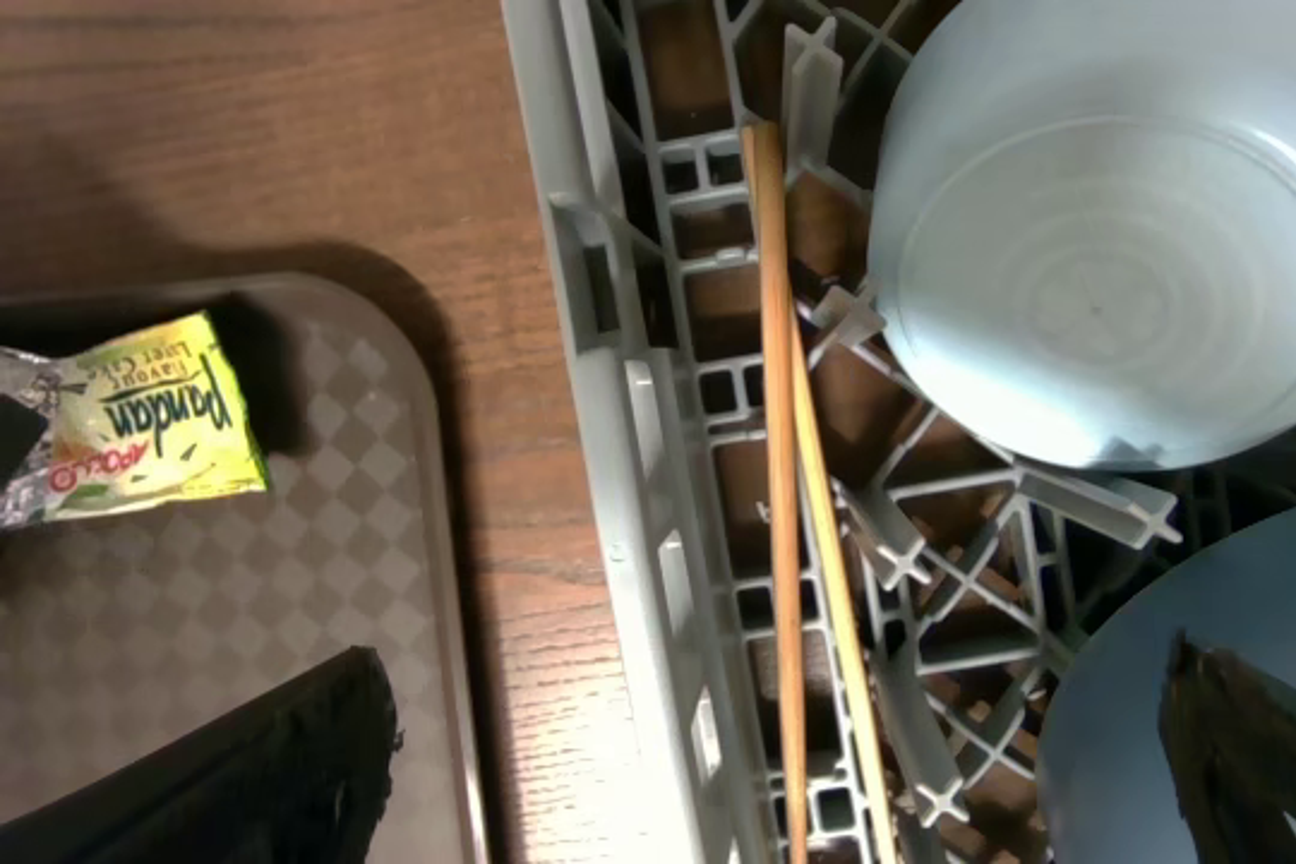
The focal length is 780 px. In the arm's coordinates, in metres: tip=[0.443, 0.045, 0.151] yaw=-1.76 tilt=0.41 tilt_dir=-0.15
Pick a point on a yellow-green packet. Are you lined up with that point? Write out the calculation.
Yellow-green packet: at (147, 445)
Where the gripper would land: (770, 540)
Gap right in the image ~ -0.198 m
Gap up in the image ~ 0.026 m
Image right, in the arm's axes = (cos(yaw), sin(yaw)) = (cos(-1.76), sin(-1.76)) = (-0.188, -0.982)
Image up, in the arm's axes = (-sin(yaw), cos(yaw)) = (0.982, -0.188)
Move = gap right * image right + gap up * image up = -0.198 * (-0.188, -0.982) + 0.026 * (0.982, -0.188) = (0.063, 0.190) m
New position = tip + move = (0.443, 0.045) + (0.063, 0.190) = (0.506, 0.235) m
Length of the move = sqrt(0.063**2 + 0.190**2) = 0.200 m
Lined up (within 0.02 m)? 0.200 >= 0.02, so no
